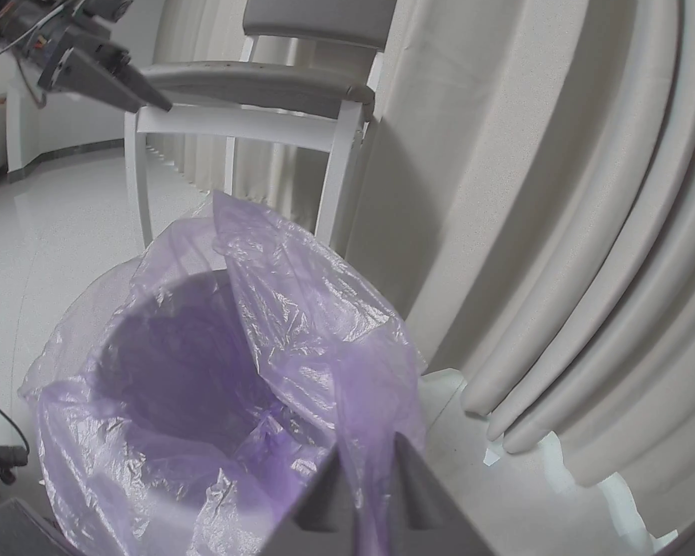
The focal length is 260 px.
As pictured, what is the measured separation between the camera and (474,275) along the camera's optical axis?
0.340 meters

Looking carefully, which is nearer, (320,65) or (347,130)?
(347,130)

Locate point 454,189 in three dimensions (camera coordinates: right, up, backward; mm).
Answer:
(177, 151, -405)

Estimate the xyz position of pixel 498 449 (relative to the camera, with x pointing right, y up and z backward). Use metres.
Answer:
(0.265, -0.302, -0.353)

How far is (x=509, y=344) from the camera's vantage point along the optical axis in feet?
1.084

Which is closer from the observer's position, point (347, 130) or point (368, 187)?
point (347, 130)

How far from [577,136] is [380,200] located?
320 mm

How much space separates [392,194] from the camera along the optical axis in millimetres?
432

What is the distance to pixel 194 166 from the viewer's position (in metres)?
1.150

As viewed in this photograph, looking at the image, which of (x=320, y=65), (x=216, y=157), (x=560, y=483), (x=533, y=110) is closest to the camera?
(x=533, y=110)

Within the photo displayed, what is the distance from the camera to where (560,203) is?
0.293 m

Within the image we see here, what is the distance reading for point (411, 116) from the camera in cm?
36.4

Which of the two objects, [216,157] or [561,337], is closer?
[561,337]

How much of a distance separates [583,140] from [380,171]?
313 millimetres

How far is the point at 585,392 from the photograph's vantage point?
0.240 meters

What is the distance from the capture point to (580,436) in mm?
301

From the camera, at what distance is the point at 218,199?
0.663ft

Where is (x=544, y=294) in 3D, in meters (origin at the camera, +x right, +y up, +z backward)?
(0.256, -0.018, -0.281)

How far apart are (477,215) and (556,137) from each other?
0.495ft

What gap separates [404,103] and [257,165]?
1.934ft

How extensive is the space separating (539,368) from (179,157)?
1788mm

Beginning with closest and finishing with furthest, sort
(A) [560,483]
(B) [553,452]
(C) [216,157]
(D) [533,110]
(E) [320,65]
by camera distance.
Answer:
(D) [533,110] < (A) [560,483] < (B) [553,452] < (E) [320,65] < (C) [216,157]

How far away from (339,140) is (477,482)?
0.536 metres
